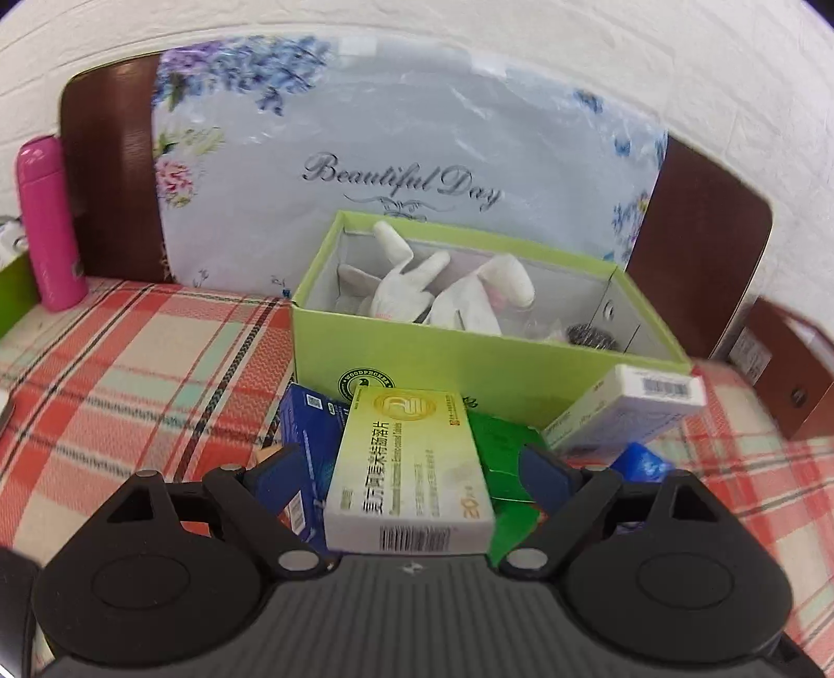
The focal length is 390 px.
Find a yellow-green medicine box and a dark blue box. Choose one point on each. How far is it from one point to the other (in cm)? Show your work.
Yellow-green medicine box: at (412, 464), depth: about 16.6 cm
Dark blue box: at (303, 428), depth: about 19.9 cm
Difference in the image plane: about 5.9 cm
Depth difference = 19.9 - 16.6 = 3.3 cm
Distance = sqrt(difference in the image plane^2 + depth difference^2) = sqrt(5.9^2 + 3.3^2) = 6.8 cm
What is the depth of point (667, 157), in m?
0.28
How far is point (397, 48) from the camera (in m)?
0.24
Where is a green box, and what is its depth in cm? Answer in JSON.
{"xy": [469, 365], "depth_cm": 22.8}
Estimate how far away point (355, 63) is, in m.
0.24
